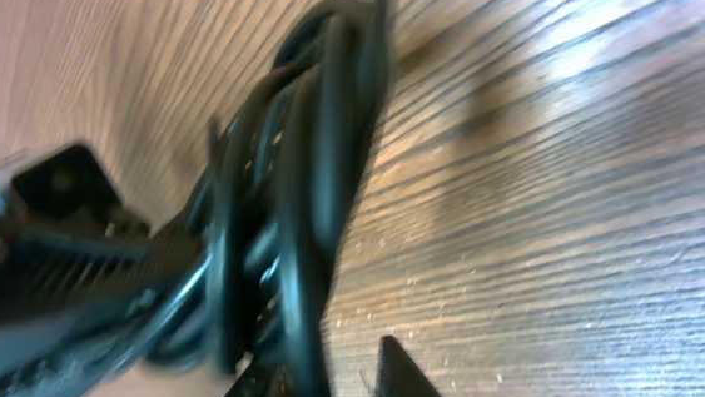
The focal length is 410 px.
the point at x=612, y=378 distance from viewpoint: 0.135 m
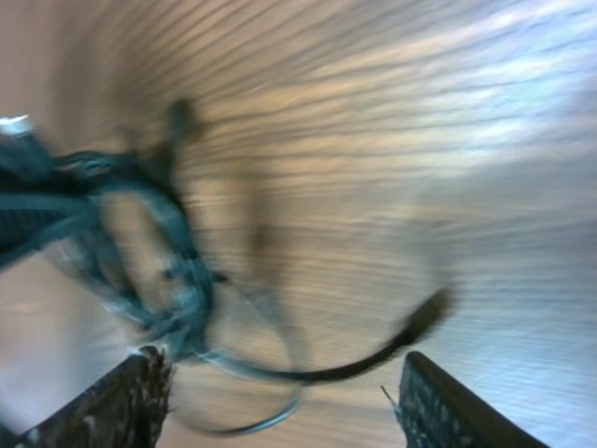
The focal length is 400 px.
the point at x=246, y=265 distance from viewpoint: 0.246 m
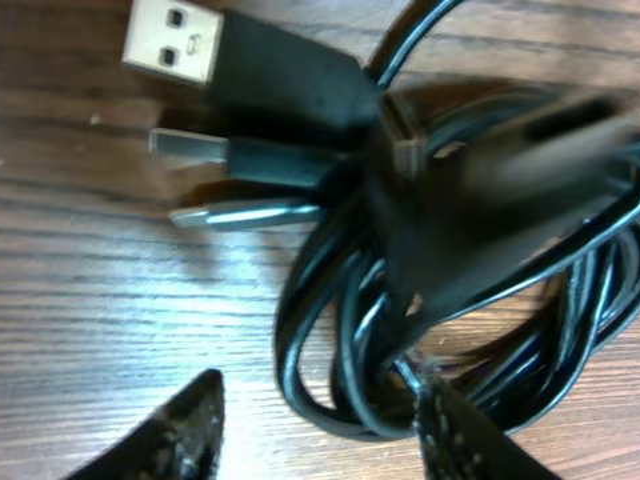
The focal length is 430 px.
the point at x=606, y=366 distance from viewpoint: 0.178 m
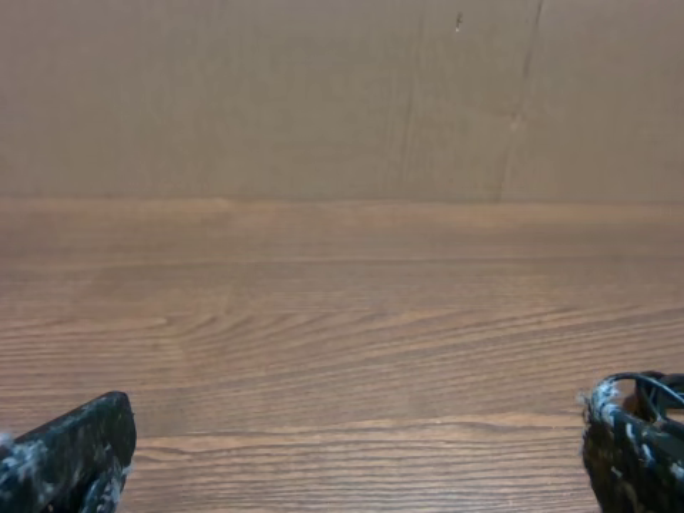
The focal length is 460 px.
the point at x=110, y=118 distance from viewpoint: 0.550 m
